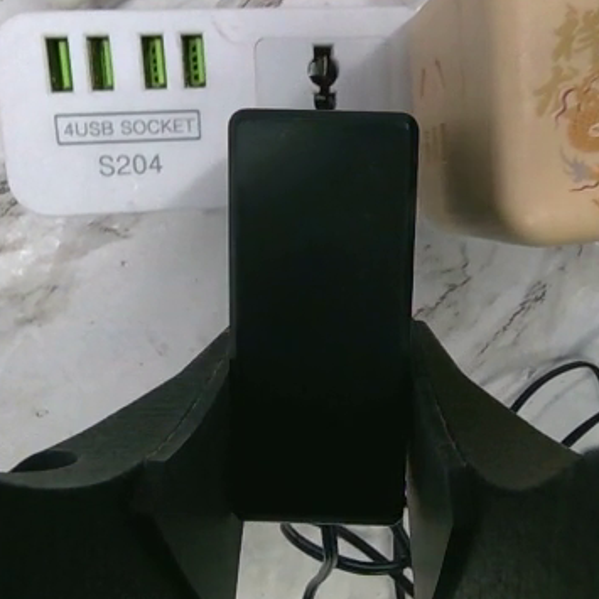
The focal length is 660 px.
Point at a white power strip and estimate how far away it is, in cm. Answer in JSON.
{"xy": [118, 151], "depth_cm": 16.1}
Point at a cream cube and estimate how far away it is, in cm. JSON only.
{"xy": [598, 76], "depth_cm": 11.4}
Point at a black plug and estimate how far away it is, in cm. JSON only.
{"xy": [321, 213], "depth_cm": 10.5}
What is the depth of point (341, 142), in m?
0.103
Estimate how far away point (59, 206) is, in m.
0.161
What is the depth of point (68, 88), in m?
0.157
